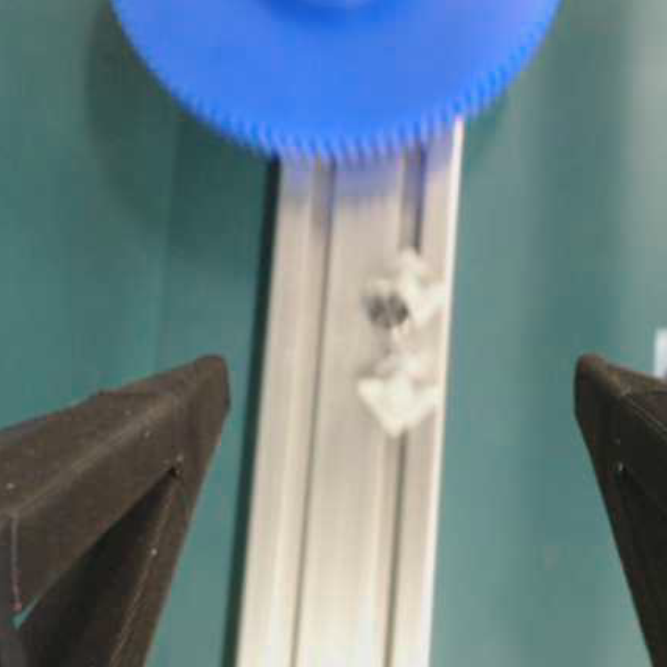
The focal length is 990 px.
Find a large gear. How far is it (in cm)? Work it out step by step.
Pixel: (343, 66)
Endpoints: (148, 67), (522, 67)
Size in the image = 522 - 148 = 374 px
Real size: about 12.3 cm
Distance = focal length * real size / size in the image = 990 * 12.3 / 374 = 32.6 cm
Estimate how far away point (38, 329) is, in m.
0.36
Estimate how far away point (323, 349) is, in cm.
33.6
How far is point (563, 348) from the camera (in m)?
0.36
